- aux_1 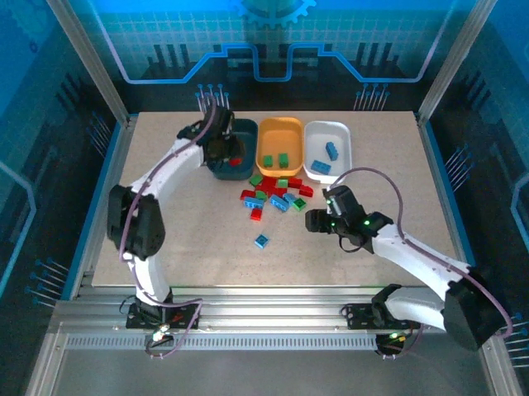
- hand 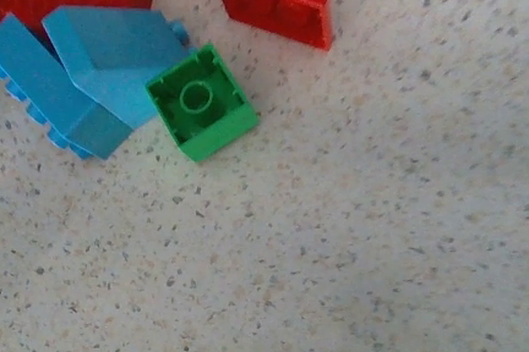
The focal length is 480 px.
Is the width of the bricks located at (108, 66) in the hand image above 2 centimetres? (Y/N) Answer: Y.
